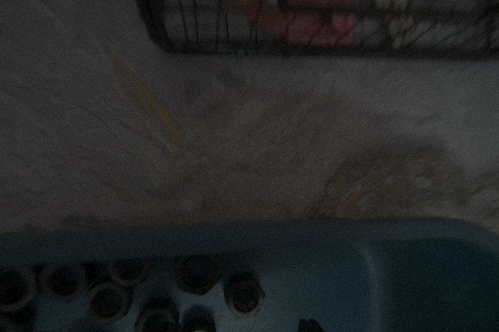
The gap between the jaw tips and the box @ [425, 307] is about 8 centimetres.
